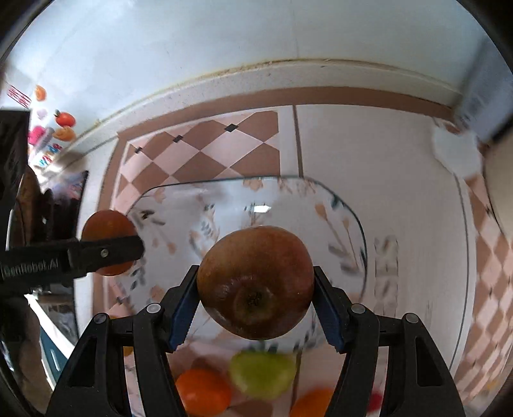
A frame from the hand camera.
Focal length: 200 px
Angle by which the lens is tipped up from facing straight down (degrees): 20 deg
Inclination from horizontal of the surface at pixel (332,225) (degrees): 36 deg
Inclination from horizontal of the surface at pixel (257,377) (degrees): 18 deg
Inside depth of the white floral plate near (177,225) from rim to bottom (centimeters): 2.0 cm
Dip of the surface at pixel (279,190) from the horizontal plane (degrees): 41 deg
